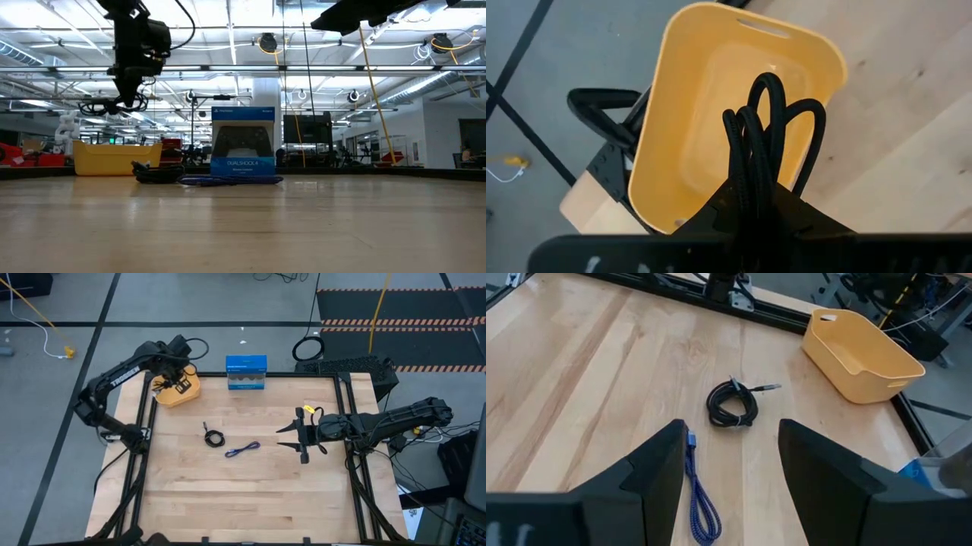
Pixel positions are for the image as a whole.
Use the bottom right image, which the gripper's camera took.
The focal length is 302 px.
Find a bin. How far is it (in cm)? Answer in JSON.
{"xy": [860, 356], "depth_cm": 61.5}
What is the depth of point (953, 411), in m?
2.13
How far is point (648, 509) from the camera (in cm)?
6.1
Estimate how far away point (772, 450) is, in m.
0.40
